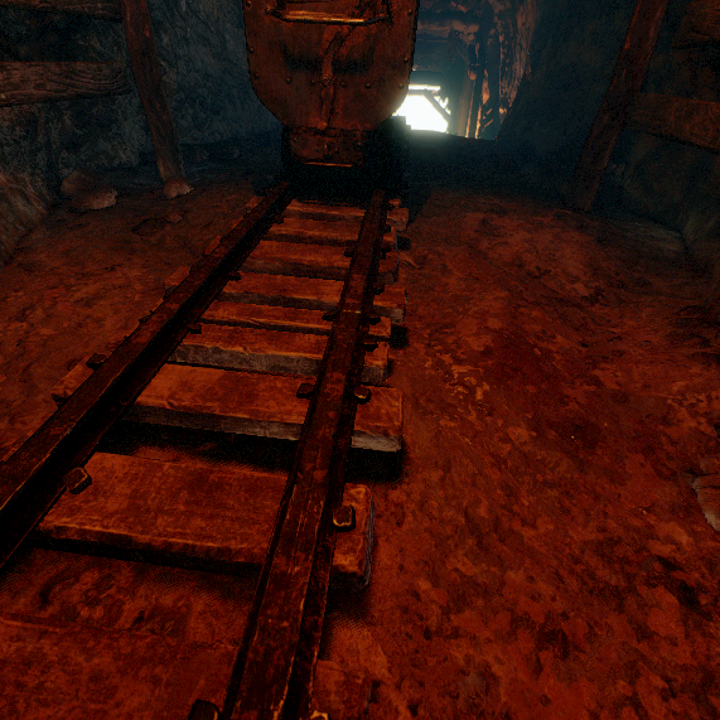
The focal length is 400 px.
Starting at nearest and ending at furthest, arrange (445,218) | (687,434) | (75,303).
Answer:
(687,434)
(75,303)
(445,218)

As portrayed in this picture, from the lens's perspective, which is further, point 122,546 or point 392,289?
point 392,289

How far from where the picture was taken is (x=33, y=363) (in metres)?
1.77

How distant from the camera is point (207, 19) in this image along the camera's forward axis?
18.3 ft

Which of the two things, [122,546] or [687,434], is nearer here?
[122,546]

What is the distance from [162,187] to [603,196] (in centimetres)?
483

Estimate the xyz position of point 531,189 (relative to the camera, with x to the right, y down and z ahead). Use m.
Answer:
(2.05, -2.04, 4.80)

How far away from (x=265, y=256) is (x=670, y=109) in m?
3.01

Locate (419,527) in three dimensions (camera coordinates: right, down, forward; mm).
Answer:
(183, 516, 1260)

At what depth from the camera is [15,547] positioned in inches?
36.4

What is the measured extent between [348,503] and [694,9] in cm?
392

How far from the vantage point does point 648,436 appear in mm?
1551

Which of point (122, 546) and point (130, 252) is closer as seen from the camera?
point (122, 546)

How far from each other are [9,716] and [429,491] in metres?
1.08

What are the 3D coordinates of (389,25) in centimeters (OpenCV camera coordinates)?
(16, -190, 225)

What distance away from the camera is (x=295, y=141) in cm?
265

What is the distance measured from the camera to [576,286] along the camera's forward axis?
2.76 meters

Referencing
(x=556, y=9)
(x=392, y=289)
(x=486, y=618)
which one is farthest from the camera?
(x=556, y=9)

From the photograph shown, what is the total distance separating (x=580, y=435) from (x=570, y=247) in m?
2.05

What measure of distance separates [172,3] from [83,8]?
2520 millimetres

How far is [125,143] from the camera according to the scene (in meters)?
4.54

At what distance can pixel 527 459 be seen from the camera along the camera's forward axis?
148cm

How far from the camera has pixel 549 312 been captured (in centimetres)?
237
